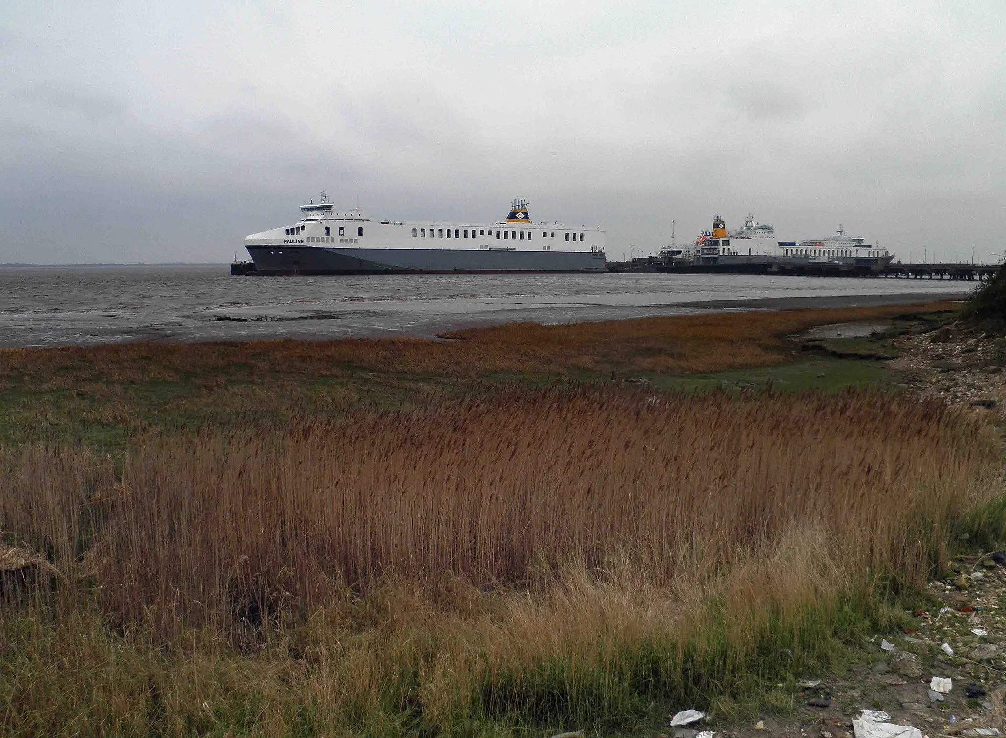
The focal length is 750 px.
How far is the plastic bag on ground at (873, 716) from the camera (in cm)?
328.3
